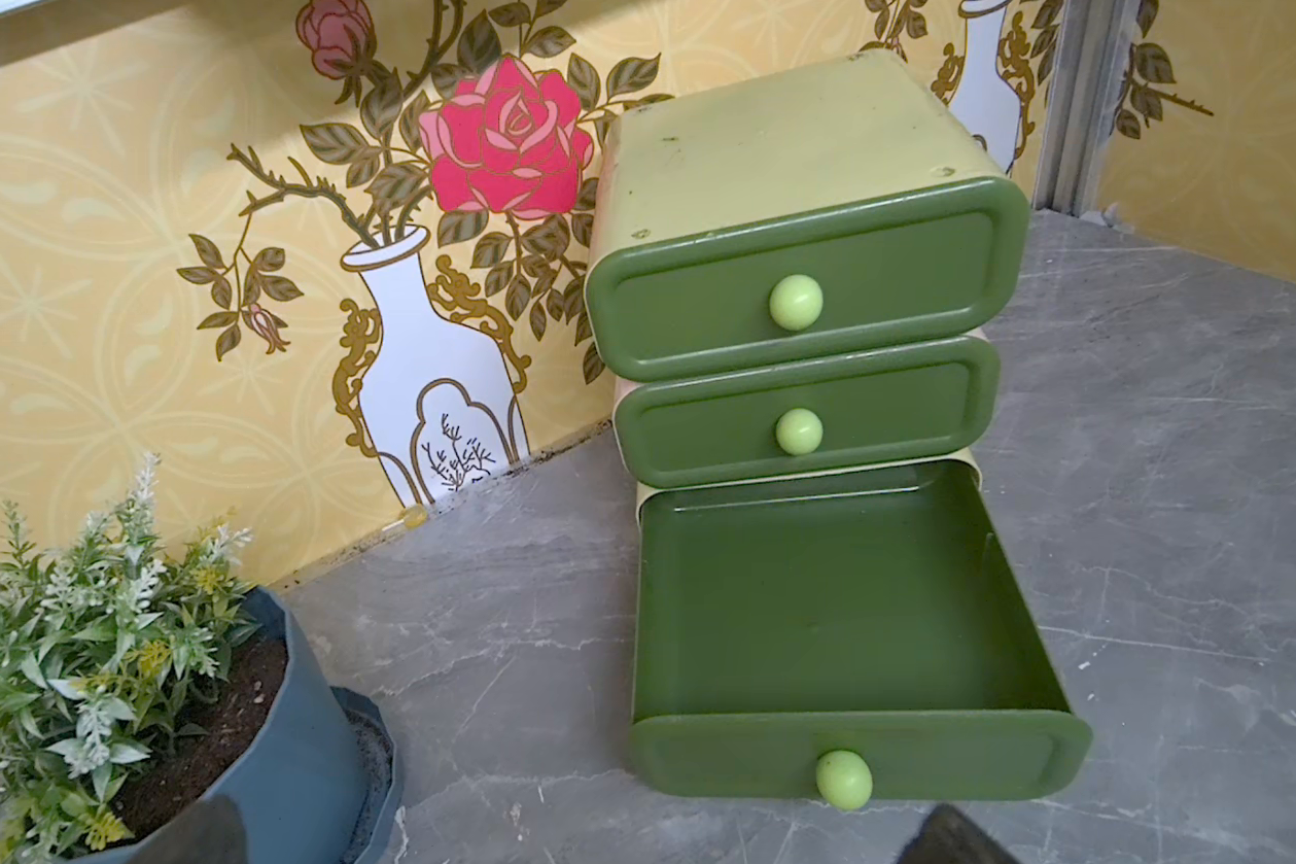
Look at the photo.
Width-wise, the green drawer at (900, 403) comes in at six centimetres.
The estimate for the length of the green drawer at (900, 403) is nineteen centimetres.
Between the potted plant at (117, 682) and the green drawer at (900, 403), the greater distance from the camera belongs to the green drawer.
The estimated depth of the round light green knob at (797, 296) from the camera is thirty-two centimetres.
